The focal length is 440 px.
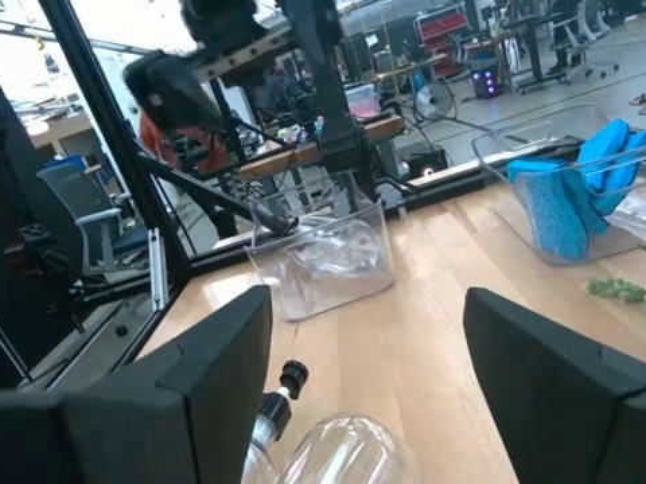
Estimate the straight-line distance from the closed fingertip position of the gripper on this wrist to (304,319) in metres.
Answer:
0.432

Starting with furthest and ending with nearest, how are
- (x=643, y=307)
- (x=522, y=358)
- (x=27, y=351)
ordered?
(x=27, y=351), (x=643, y=307), (x=522, y=358)

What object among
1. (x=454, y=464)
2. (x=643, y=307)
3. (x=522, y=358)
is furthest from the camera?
(x=643, y=307)

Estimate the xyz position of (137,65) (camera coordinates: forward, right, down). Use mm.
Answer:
(345, -148, -142)

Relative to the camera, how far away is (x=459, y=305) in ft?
1.474

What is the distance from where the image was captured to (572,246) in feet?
1.468

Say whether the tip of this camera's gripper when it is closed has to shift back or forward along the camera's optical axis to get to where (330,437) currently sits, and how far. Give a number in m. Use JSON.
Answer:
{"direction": "forward", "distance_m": 0.219}

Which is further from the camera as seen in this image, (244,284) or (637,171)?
(244,284)

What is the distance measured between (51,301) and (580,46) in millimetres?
5096

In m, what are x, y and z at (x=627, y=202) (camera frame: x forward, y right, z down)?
(0.461, 0.329, -0.043)

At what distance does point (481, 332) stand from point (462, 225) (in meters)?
0.577

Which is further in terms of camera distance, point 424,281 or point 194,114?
point 424,281

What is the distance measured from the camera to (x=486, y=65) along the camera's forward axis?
420.3cm

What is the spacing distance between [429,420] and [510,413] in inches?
10.14

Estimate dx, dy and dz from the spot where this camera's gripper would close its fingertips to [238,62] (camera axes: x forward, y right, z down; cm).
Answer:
(27.3, -8.6, -17.8)

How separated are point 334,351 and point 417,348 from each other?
0.089 m

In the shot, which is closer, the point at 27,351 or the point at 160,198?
the point at 160,198

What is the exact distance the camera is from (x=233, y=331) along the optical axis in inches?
3.07

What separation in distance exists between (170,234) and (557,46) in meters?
4.769

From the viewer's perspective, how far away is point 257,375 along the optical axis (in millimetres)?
91

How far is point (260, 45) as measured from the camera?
1.231 feet

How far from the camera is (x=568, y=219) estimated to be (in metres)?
0.439

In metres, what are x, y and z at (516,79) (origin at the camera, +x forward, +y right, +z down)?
(4.301, 1.936, -1.626)

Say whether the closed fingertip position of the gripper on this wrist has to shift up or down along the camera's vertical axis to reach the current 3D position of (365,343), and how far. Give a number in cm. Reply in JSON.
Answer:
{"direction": "down", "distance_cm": 8.5}

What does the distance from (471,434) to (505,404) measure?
9.43 inches

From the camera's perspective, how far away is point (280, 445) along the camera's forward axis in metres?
0.347

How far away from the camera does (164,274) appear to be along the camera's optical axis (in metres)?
0.782
